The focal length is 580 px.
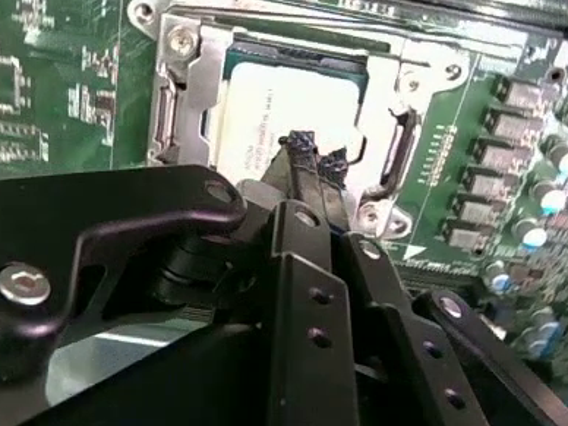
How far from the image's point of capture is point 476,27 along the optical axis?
0.17 m

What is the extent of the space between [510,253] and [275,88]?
0.11 meters

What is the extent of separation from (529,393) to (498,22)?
0.366 ft

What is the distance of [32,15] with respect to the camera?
0.17 m

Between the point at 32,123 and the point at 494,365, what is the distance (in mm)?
153

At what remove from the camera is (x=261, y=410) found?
0.07m

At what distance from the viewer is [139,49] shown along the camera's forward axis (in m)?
0.17

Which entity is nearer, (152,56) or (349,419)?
(349,419)

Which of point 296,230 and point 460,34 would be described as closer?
point 296,230

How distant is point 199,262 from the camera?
0.354 ft

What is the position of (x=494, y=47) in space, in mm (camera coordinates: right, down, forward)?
(62, -49, 176)

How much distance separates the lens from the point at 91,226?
85mm

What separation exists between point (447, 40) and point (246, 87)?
2.39 inches

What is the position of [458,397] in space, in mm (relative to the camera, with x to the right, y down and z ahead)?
(25, 27, 86)

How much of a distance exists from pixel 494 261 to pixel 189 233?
0.476ft

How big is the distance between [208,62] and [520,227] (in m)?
0.12

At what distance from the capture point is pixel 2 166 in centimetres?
19.1

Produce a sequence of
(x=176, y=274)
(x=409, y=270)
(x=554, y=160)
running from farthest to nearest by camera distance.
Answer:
(x=409, y=270), (x=554, y=160), (x=176, y=274)

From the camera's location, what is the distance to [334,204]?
14.2 centimetres

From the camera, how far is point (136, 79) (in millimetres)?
178

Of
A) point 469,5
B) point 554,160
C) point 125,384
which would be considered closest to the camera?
point 125,384

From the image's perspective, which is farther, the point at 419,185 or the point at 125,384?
the point at 419,185

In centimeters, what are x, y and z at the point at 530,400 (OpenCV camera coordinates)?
(4.2, 3.2, 10.1)
